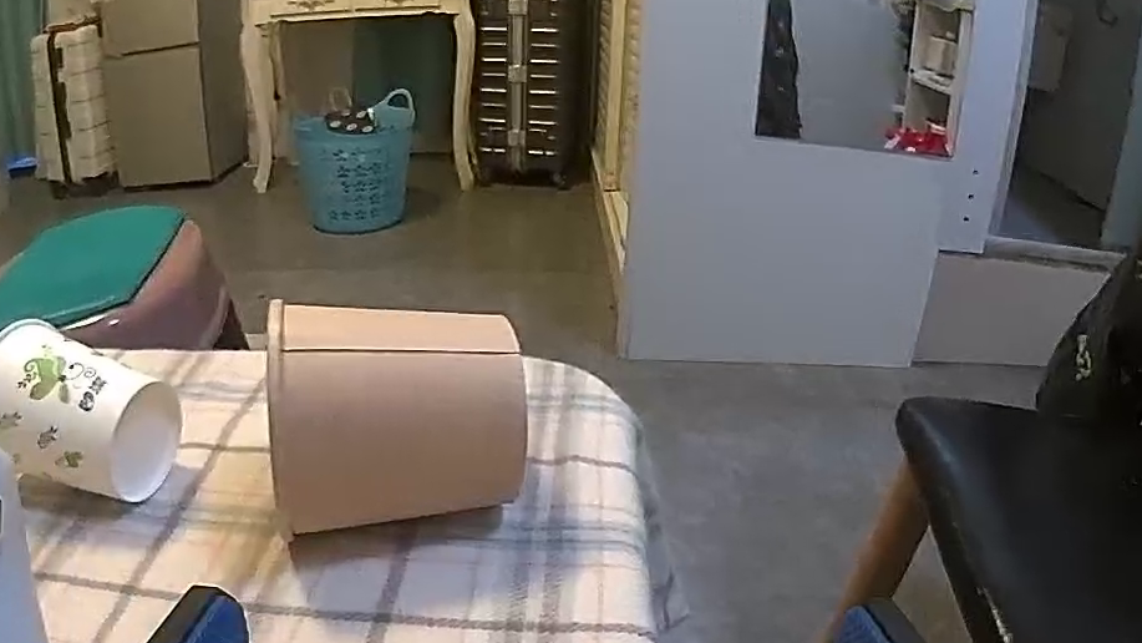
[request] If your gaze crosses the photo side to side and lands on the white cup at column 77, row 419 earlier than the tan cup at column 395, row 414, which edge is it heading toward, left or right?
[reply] Right
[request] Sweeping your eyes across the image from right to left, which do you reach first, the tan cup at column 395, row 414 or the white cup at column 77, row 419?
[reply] The tan cup
